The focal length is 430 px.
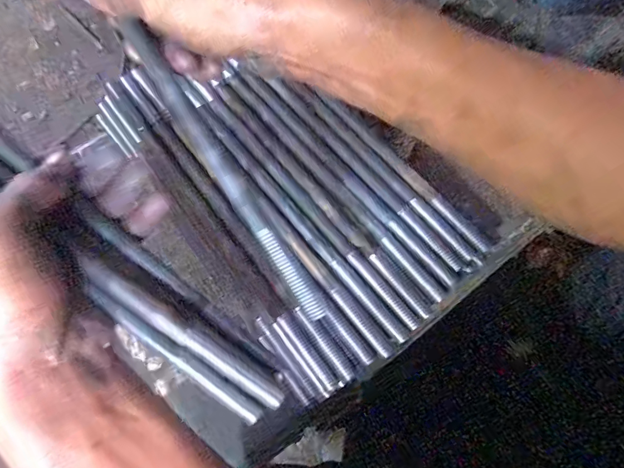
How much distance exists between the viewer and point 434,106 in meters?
0.22

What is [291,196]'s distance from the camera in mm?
323

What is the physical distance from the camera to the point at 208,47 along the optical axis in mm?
201

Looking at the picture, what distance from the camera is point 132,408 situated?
8.12 inches

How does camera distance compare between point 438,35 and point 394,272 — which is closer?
point 438,35

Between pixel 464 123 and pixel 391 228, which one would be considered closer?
pixel 464 123

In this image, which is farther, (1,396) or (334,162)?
(334,162)

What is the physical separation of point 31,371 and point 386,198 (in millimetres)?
239

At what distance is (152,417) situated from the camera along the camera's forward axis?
211mm

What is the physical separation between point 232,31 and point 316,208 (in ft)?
0.49

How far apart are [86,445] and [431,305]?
0.702ft

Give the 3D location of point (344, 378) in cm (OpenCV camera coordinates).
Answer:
(2.2, 9.4, 28.0)

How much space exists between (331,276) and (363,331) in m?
0.04

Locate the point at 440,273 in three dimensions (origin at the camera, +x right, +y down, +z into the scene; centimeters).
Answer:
(9.1, 2.7, 30.0)

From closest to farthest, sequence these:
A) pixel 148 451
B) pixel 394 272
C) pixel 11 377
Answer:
pixel 11 377, pixel 148 451, pixel 394 272

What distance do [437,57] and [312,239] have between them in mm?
152

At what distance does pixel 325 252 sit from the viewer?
307 millimetres

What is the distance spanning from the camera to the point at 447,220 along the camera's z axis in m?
0.31

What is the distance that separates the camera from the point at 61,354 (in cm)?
19.2

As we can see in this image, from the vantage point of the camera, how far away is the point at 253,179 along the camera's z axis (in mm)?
328

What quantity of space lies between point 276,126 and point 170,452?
9.44 inches

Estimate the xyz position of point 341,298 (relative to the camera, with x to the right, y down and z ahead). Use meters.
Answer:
(0.021, 0.044, 0.295)

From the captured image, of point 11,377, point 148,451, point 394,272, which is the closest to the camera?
point 11,377
